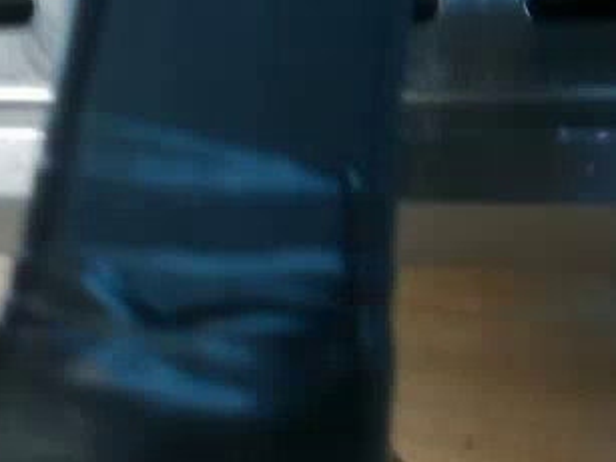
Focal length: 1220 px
Which is farther out, the spot at pixel column 440, row 344 or the spot at pixel column 604, row 11?
The spot at pixel column 440, row 344.
Tell me the distance between the spot at pixel column 566, row 173 and the spot at pixel column 604, row 11.
Approximately 2.3 cm.
Depth of the spot at pixel column 506, row 284 from the viewer?
Approximately 23.4 cm.
Work out whether the spot at pixel column 538, row 27 or the spot at pixel column 490, row 356 is the more distant one.
The spot at pixel column 490, row 356.
Give me the range from the camera to the spot at pixel column 610, row 410.
Approximately 22.9 cm.
From where this photo was taken, how far away is the spot at pixel column 566, row 173?
Approximately 18.2 cm.
